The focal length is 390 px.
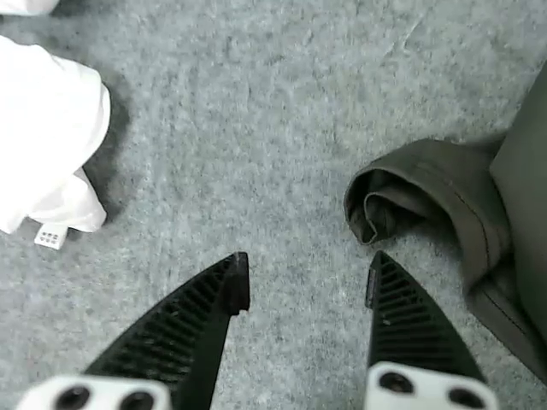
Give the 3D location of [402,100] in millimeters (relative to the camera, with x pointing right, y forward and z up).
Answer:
(72, 200, 51)

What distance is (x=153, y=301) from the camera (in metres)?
0.212

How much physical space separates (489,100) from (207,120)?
145mm

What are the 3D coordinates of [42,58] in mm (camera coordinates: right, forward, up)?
(-108, 191, 70)

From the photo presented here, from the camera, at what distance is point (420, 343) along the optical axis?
8.8cm

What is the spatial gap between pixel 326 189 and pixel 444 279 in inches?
2.91

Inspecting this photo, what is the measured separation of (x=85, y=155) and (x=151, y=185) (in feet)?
0.118

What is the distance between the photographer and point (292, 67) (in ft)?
0.682

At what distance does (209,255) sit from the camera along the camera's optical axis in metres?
0.209

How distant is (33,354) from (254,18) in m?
0.225

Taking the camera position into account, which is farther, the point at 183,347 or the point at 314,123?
the point at 314,123

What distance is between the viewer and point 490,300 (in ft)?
0.614

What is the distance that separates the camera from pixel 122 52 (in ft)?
0.714

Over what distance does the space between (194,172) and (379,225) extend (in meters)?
0.100

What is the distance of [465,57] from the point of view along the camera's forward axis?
0.652 ft

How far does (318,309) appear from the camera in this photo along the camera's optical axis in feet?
0.659

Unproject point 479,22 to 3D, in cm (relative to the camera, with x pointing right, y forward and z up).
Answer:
(11.0, 19.8, 9.0)

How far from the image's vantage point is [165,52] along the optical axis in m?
0.215

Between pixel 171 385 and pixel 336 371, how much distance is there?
0.468 feet

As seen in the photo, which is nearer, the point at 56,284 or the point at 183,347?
the point at 183,347

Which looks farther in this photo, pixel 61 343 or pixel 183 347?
pixel 61 343
